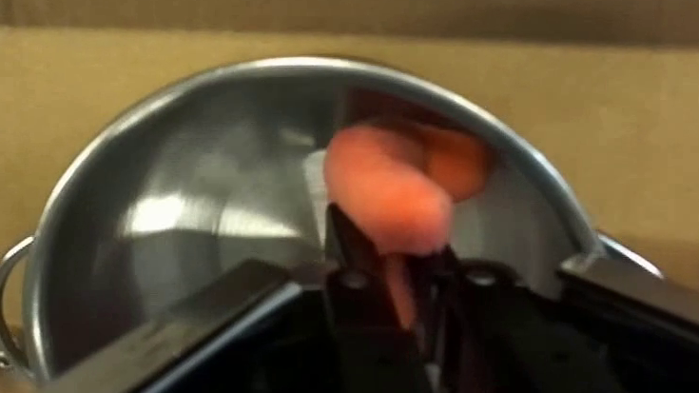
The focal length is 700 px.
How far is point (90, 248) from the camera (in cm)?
17.6
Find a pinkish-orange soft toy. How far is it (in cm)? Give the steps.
Pixel: (377, 182)
Edges: (324, 170), (449, 236)
Size in the image = √((449 − 324)² + (236 − 170)²) = 141 px
True size ≈ 3.4 cm
Distance from the camera = focal length × true size ÷ size in the image = 700 × 3.4 ÷ 141 = 16.9 cm
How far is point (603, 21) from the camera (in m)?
0.18
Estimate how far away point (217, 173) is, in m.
0.18
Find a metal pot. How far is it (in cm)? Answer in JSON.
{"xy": [216, 148], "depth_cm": 18.1}
